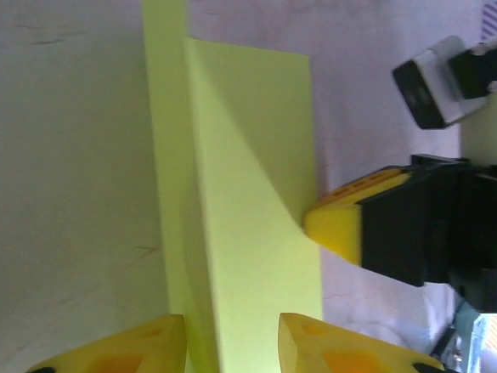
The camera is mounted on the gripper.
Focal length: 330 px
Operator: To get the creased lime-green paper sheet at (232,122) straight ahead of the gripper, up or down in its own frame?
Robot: up
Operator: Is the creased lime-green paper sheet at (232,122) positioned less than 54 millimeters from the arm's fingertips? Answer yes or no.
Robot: no
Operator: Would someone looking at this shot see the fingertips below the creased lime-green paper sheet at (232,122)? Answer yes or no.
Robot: yes
